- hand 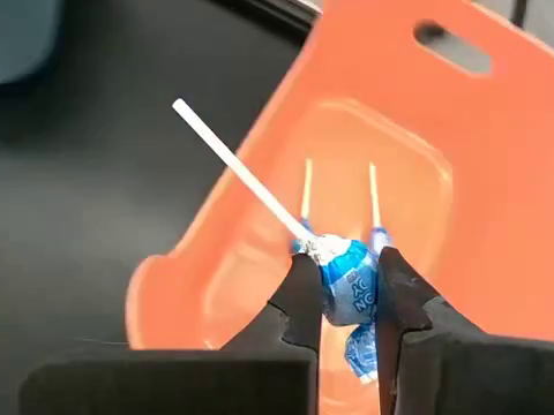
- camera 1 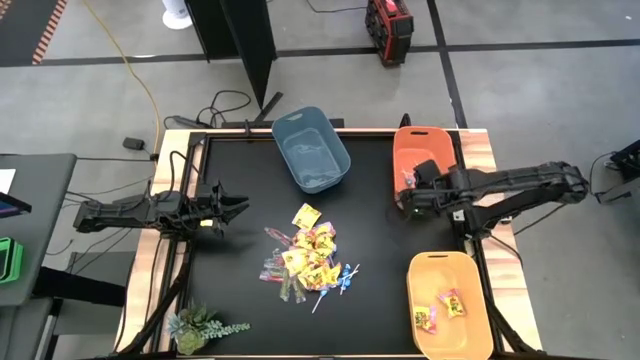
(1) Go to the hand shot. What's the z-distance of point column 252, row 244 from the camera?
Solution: About 270 mm from the camera.
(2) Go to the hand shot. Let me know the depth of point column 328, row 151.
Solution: Close to 307 mm.
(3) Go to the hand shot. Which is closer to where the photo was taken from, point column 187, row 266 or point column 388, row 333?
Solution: Point column 388, row 333, it seems.
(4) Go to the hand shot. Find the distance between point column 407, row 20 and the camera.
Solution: Close to 248 mm.
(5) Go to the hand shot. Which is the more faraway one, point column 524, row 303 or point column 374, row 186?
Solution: It's point column 374, row 186.
